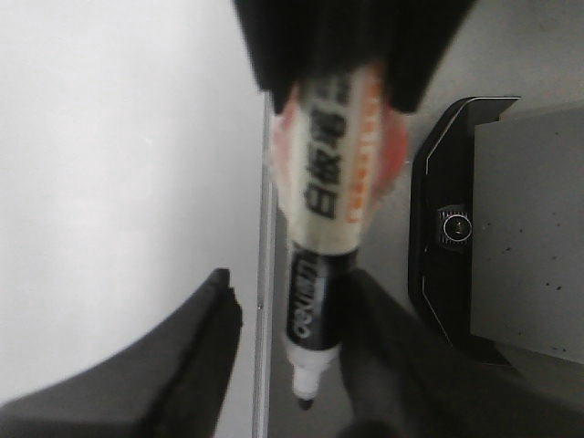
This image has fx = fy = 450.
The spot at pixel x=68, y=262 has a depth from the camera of 245 mm.
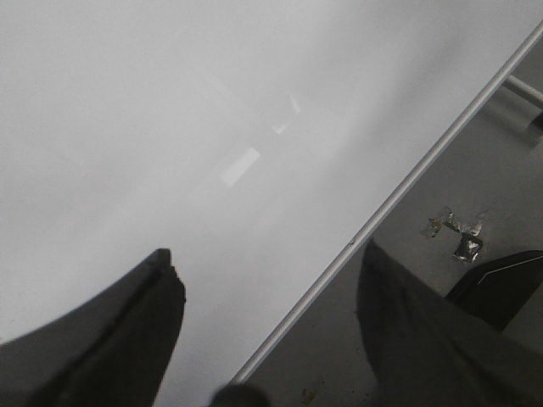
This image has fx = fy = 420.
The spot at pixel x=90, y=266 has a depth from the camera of 281 mm.
